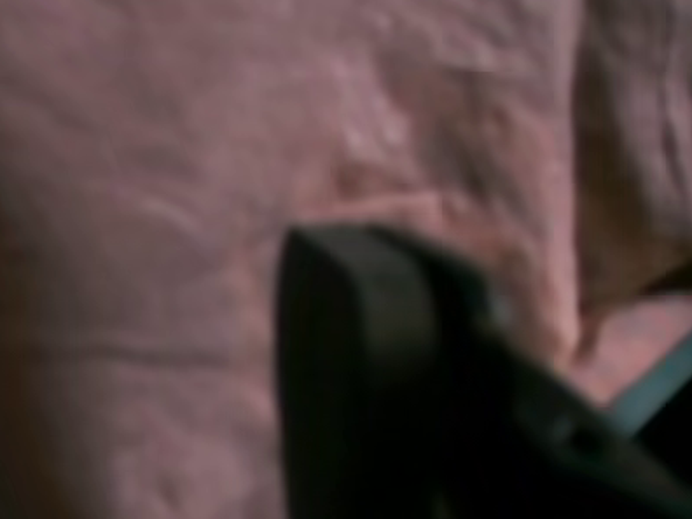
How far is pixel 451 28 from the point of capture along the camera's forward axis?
0.696 ft

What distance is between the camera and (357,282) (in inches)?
3.62

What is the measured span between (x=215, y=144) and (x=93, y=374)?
0.047m

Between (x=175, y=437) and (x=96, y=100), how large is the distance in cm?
6.0

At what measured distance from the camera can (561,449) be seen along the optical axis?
0.080 metres

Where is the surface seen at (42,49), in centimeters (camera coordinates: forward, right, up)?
(14.9, -4.8, 3.4)

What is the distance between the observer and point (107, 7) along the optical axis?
0.158 metres

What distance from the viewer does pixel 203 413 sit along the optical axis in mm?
170

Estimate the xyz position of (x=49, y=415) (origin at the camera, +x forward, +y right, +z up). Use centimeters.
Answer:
(14.8, -4.8, -2.5)

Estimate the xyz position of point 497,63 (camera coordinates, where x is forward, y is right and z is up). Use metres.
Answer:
(0.220, 0.030, 0.040)

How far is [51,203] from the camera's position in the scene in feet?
0.487

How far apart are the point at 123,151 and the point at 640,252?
165mm

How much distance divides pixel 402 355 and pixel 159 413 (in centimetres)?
8.4

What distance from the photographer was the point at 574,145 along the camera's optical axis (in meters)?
0.259

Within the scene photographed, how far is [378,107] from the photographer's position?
7.92 inches

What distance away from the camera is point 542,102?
8.98 inches
